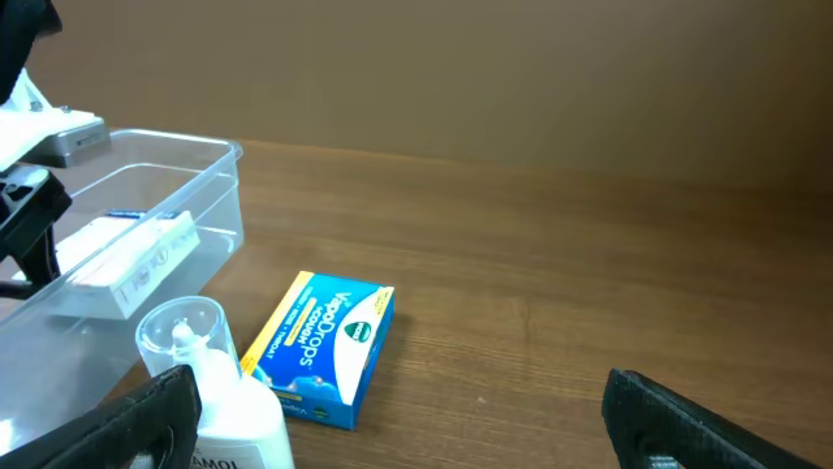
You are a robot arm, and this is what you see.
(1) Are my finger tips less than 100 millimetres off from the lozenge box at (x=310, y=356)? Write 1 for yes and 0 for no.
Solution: 0
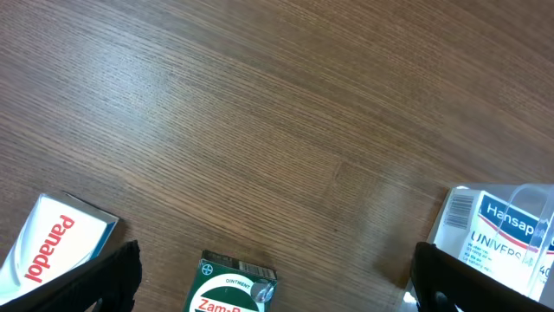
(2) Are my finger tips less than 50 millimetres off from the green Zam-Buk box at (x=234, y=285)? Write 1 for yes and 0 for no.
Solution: 0
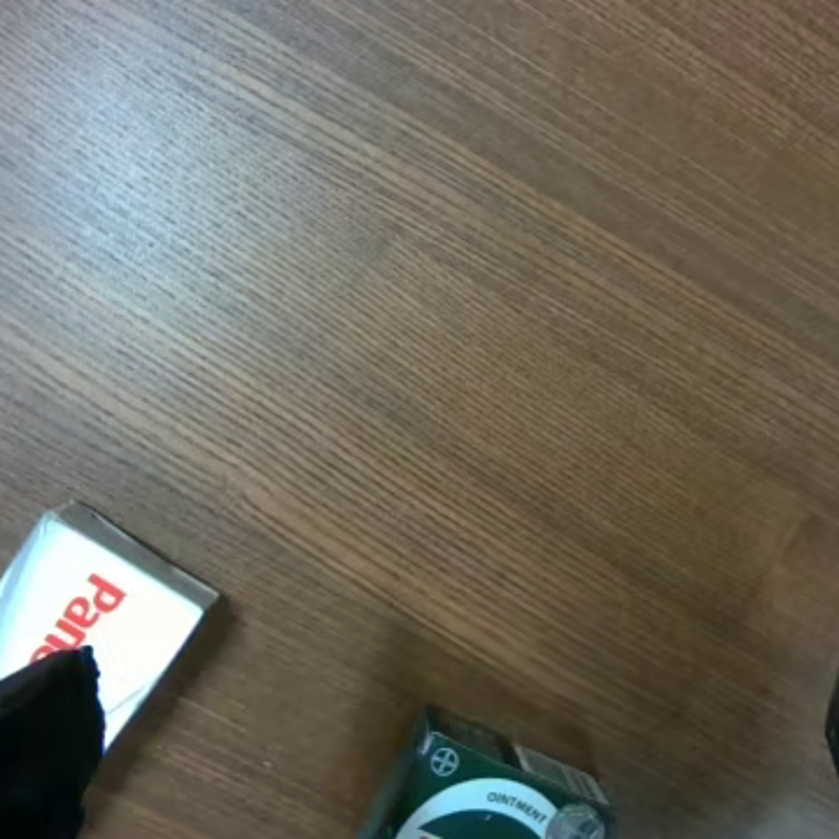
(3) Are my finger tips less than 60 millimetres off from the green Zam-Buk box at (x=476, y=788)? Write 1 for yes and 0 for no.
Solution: 0
